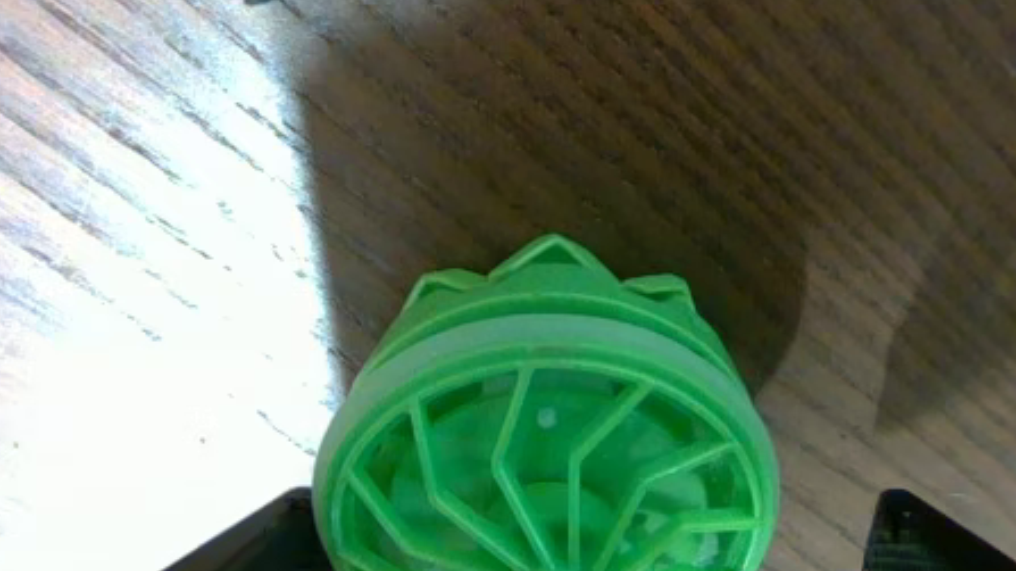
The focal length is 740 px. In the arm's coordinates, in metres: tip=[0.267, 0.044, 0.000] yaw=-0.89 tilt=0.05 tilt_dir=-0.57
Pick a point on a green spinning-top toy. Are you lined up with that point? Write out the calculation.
Green spinning-top toy: pixel (546, 462)
Spot straight below the gripper: (579, 531)
Offset right in the picture ~ -0.004 m
Offset up in the picture ~ 0.021 m
Picture right, in the arm's axes = (cos(yaw), sin(yaw)) = (cos(-0.89), sin(-0.89)) = (0.629, -0.777)
Picture up, in the arm's axes = (-sin(yaw), cos(yaw)) = (0.777, 0.629)
Move = offset right * picture right + offset up * picture up = -0.004 * (0.629, -0.777) + 0.021 * (0.777, 0.629) = (0.014, 0.016) m
Goal = tip + move = (0.267, 0.044) + (0.014, 0.016) = (0.281, 0.060) m
Length of the move = sqrt(0.014**2 + 0.016**2) = 0.021 m
Lined up (within 0.02 m)? 0.021 >= 0.02, so no
